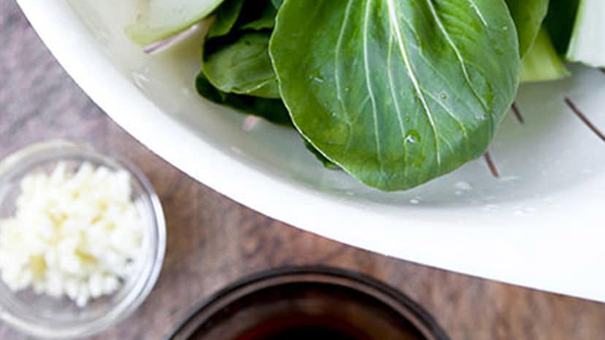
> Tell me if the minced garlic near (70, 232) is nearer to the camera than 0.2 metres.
no
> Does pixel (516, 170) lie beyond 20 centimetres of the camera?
yes
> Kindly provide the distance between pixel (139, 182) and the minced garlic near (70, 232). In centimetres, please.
around 2.2 centimetres
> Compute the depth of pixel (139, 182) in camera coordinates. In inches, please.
around 18.4 inches
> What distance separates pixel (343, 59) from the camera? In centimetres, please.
around 38.4 centimetres
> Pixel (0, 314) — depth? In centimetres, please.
around 46.5 centimetres
